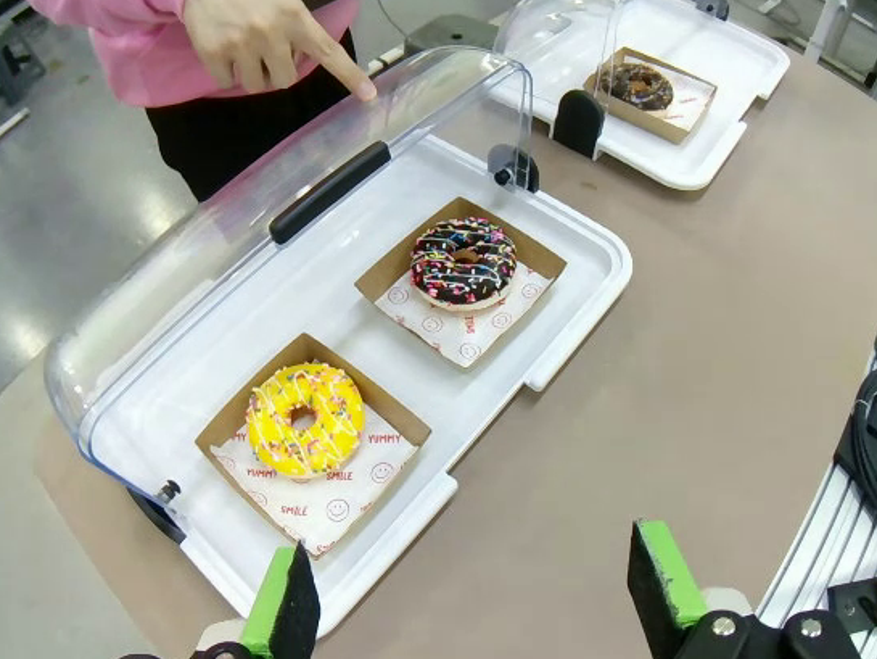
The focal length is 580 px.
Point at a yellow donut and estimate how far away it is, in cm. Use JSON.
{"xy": [321, 390], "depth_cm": 44.3}
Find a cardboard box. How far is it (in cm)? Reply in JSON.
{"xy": [378, 282], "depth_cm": 51.0}
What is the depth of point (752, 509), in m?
0.433
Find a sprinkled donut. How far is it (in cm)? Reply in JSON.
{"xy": [464, 258], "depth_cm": 49.7}
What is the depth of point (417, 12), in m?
2.375
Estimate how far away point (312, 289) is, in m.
0.531
